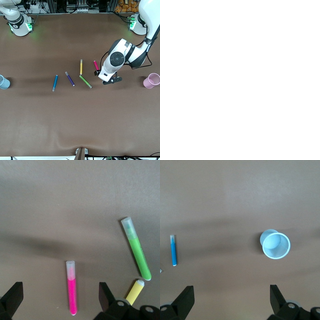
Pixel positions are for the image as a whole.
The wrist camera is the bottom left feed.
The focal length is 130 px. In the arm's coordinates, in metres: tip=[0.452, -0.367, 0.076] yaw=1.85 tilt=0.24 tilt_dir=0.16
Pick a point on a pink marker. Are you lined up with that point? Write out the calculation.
Pink marker: pixel (72, 288)
Going straight down, the gripper lands at: (64, 260)
Error right in the image ~ 0.013 m
Error up in the image ~ -0.060 m
Image right, in the arm's axes = (cos(yaw), sin(yaw)) = (cos(1.85), sin(1.85)) = (-0.276, 0.961)
Image up, in the arm's axes = (-sin(yaw), cos(yaw)) = (-0.961, -0.276)
Move = error right * image right + error up * image up = 0.013 * (-0.276, 0.961) + (-0.060) * (-0.961, -0.276) = (0.054, 0.029) m
New position = tip + move = (0.452, -0.367) + (0.054, 0.029) = (0.506, -0.338) m
Length of the move = sqrt(0.054**2 + 0.029**2) = 0.061 m
Lined up (within 0.02 m)? 0.061 >= 0.02, so no
